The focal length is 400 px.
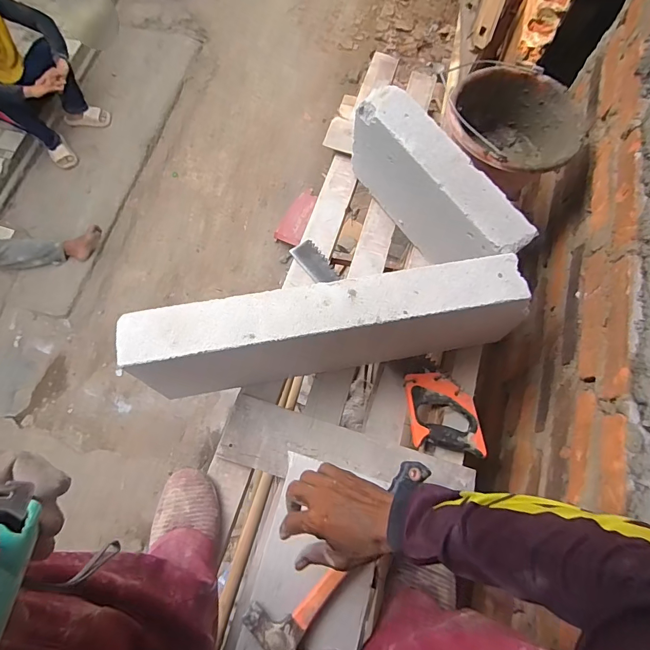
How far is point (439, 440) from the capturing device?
0.663 m

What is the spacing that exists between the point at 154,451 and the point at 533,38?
111.01 inches

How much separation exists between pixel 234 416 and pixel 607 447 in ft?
1.781

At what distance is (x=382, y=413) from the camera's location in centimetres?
70.5

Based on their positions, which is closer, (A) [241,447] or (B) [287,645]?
(B) [287,645]

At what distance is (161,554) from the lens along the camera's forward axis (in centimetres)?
53.6

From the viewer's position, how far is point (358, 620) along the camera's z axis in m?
0.521

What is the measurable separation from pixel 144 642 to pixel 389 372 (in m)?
0.498

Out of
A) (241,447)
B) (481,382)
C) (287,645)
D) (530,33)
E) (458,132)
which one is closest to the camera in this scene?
(287,645)

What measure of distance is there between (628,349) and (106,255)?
263.2 centimetres

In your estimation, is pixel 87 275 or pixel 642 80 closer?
pixel 642 80

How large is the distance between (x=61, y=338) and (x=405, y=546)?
2.569 metres

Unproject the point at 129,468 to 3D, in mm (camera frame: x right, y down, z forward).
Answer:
(-1026, 754, 2120)

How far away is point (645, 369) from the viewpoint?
516 millimetres

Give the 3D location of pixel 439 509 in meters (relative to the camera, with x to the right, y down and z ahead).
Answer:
(0.107, 0.172, 0.378)

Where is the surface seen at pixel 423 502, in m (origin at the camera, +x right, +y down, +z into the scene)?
(0.093, 0.168, 0.381)

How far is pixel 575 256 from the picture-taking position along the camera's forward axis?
2.497 ft

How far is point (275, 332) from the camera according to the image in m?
0.531

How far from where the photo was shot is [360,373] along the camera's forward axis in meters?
0.718

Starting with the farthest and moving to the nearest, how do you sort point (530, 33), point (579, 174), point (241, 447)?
1. point (530, 33)
2. point (579, 174)
3. point (241, 447)

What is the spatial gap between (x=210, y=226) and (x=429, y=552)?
2540 mm

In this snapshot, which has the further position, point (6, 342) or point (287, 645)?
point (6, 342)

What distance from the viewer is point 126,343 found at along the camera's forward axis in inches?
20.51
